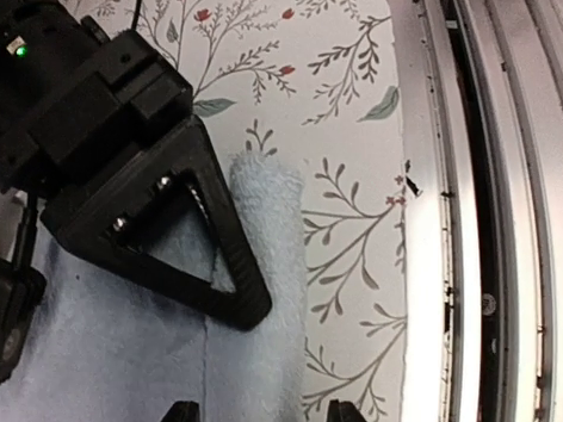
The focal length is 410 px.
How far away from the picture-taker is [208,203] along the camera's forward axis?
0.462 feet

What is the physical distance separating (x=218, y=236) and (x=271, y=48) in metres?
0.125

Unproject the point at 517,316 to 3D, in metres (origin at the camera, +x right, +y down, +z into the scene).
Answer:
(0.100, 0.044, 0.149)

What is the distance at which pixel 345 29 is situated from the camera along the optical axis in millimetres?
210

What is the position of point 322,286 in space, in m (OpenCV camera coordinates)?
(0.017, 0.032, 0.169)

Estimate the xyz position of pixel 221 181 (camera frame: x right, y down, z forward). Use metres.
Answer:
(-0.021, -0.010, 0.142)

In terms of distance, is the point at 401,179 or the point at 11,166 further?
the point at 401,179

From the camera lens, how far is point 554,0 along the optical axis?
18.9cm

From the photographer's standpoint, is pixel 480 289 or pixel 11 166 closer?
pixel 11 166

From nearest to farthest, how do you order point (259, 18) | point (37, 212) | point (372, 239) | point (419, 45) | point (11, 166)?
1. point (11, 166)
2. point (37, 212)
3. point (372, 239)
4. point (419, 45)
5. point (259, 18)

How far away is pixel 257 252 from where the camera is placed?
161mm

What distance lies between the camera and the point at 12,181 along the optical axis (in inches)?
3.95

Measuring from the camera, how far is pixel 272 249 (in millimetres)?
163

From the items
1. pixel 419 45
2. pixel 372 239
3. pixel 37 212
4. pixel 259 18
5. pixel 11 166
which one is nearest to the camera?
pixel 11 166

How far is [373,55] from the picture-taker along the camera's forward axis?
20.1cm

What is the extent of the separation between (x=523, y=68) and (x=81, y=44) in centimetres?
21.0

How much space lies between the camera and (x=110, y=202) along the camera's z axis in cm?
12.7

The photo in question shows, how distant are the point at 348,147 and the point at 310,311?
7.7cm

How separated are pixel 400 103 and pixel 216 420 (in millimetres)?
166

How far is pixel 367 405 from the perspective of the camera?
15.0 centimetres

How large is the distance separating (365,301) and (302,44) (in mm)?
140

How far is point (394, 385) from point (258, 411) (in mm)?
55

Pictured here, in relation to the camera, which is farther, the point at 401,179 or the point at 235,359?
the point at 401,179
